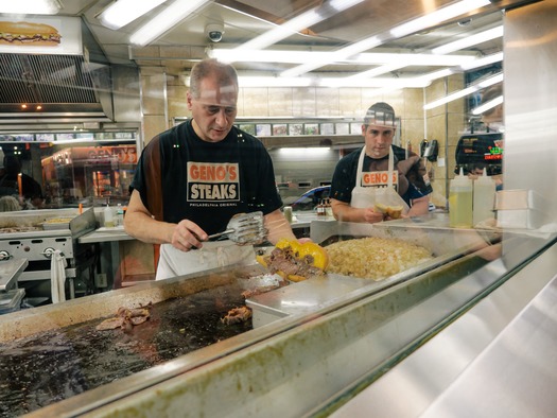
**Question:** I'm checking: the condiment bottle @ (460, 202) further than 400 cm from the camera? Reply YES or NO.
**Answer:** NO

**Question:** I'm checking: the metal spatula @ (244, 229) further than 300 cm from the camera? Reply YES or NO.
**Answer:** NO

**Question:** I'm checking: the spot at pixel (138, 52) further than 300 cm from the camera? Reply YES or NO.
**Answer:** NO

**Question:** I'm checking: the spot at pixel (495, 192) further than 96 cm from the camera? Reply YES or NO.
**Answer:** YES

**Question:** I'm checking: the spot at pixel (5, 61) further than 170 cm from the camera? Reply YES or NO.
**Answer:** NO

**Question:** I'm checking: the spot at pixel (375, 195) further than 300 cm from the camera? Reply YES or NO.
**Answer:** NO

